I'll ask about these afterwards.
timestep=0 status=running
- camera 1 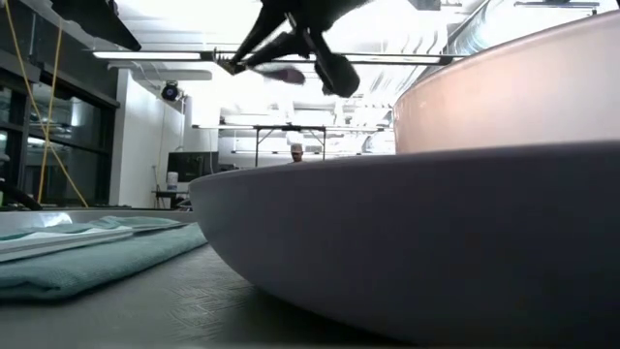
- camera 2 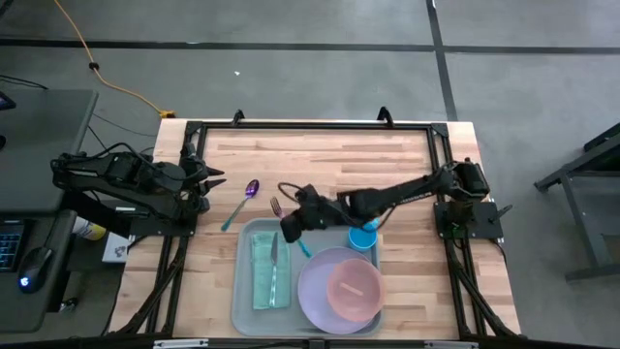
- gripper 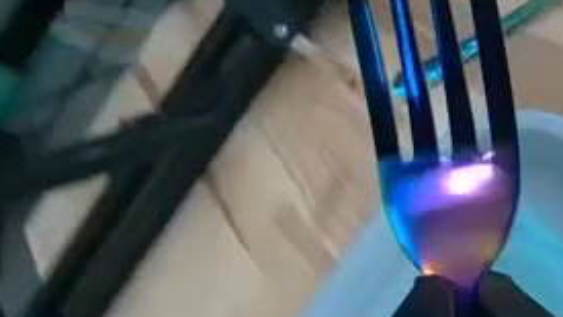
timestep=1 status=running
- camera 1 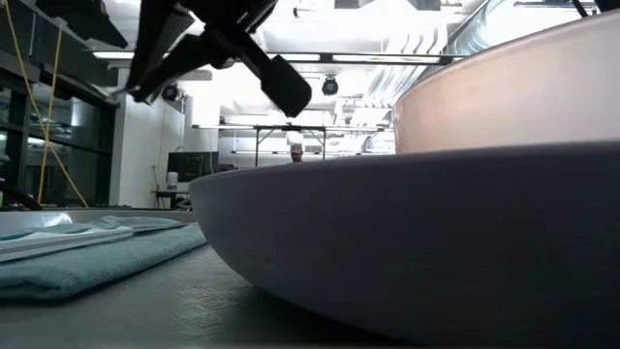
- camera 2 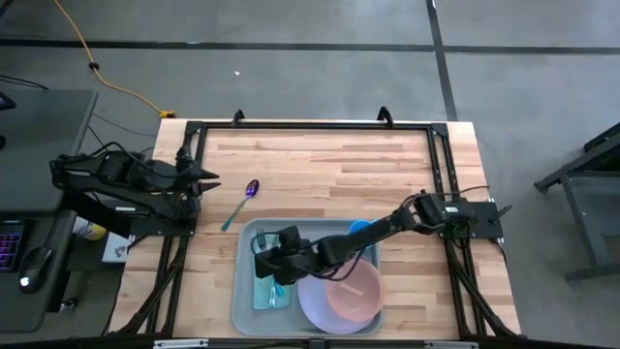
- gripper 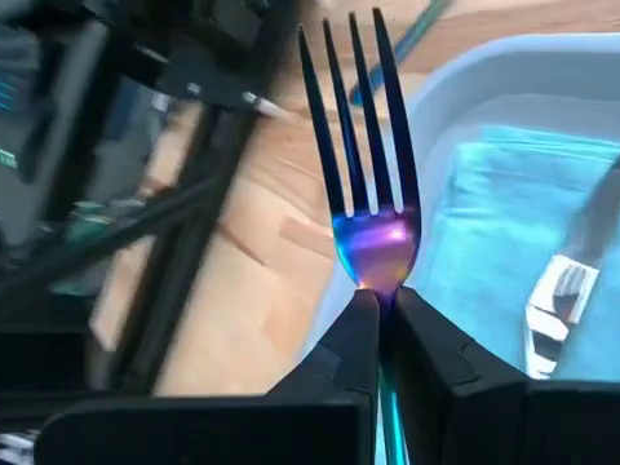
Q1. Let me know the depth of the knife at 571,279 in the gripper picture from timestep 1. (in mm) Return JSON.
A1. {"value_mm": 172}

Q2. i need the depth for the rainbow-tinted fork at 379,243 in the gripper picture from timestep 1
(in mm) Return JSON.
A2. {"value_mm": 105}

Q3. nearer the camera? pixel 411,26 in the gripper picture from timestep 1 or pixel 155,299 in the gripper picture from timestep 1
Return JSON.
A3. {"value": "pixel 411,26 in the gripper picture from timestep 1"}

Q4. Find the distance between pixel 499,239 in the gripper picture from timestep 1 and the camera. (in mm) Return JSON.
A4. {"value_mm": 197}

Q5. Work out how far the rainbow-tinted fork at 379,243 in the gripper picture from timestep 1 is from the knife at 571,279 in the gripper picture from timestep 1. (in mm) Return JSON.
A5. {"value_mm": 118}

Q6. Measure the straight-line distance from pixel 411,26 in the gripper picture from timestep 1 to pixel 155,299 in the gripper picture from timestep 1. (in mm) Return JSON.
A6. {"value_mm": 320}

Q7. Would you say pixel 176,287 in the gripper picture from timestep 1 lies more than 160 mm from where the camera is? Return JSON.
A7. {"value": true}

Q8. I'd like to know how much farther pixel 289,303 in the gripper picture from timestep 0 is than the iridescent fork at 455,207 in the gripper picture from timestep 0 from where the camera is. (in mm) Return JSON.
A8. {"value_mm": 278}

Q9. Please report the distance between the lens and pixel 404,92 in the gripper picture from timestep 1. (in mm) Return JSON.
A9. {"value_mm": 268}

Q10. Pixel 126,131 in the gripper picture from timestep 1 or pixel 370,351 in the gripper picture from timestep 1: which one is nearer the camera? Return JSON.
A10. {"value": "pixel 370,351 in the gripper picture from timestep 1"}

